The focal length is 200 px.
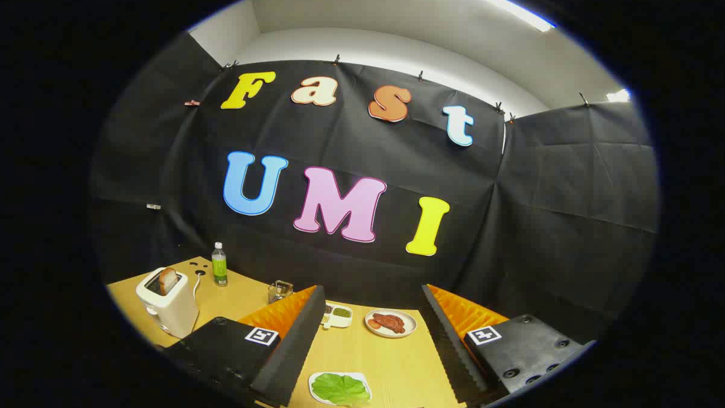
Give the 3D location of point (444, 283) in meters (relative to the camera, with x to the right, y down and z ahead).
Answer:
(0.401, 0.451, 0.843)

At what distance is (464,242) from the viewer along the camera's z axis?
847 mm

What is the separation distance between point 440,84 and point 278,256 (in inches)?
51.52

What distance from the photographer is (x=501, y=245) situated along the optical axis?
0.746 metres

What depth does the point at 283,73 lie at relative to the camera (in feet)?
2.664

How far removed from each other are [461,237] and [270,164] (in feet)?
3.168

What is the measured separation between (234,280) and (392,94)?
1231 millimetres

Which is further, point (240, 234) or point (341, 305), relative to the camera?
point (240, 234)

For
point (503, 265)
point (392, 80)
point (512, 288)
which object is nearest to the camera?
point (512, 288)

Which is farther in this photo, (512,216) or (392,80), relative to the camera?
(392,80)

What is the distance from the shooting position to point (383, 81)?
830 mm

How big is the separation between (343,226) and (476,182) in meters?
0.679

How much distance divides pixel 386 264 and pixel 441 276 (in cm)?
29.4

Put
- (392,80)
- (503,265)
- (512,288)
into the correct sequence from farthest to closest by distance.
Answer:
(392,80), (503,265), (512,288)

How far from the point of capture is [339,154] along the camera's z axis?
2.689 feet

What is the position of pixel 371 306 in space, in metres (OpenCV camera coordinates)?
(0.033, 0.552, 0.817)

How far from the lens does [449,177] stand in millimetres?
842

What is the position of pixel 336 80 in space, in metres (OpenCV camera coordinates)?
(-0.146, -0.725, 0.822)

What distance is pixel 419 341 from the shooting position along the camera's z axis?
0.486 metres

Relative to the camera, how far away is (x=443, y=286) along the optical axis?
0.842 metres

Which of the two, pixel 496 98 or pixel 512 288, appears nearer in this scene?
pixel 512 288

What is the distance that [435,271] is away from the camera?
33.03 inches

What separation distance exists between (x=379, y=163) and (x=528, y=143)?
78.1 cm
